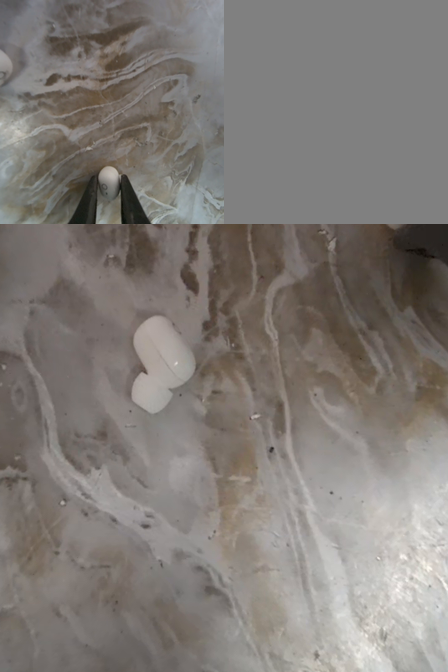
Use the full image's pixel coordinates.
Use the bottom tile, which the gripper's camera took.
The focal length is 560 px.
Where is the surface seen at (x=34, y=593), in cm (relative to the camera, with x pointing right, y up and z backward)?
(-5.8, -4.1, -16.3)

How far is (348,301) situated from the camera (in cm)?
19.2

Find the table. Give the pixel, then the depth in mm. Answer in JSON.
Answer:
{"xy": [125, 590], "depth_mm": 168}

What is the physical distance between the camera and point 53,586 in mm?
165

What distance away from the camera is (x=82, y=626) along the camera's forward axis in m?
0.16

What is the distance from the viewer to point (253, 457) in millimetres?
180

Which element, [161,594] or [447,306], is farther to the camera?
[447,306]

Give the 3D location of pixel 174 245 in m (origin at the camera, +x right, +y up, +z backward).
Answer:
(-0.018, 0.063, -0.186)

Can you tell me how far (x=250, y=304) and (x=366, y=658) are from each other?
0.352ft

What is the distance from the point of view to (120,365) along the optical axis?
177 mm

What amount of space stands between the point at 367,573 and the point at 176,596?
0.190 ft

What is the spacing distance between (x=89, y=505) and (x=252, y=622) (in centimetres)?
5.9

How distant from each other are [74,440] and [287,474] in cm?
6.7

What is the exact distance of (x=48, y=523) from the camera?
167 millimetres

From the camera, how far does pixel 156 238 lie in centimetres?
18.5

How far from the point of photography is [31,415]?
170mm
